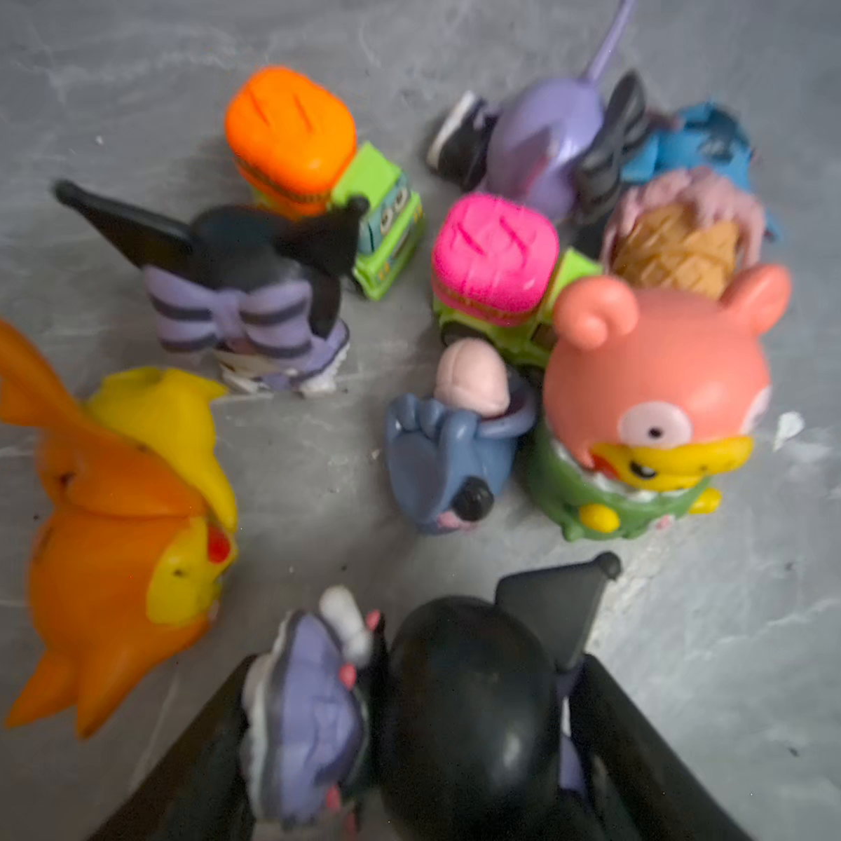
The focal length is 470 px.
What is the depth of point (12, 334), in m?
0.083
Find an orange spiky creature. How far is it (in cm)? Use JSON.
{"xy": [120, 525], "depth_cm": 8.8}
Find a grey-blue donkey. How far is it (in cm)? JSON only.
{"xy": [449, 450], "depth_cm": 10.2}
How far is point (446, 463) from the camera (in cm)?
10.2
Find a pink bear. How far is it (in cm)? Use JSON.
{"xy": [659, 371], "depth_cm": 8.3}
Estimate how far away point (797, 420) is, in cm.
14.8
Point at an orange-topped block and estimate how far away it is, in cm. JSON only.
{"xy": [302, 138], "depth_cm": 11.2}
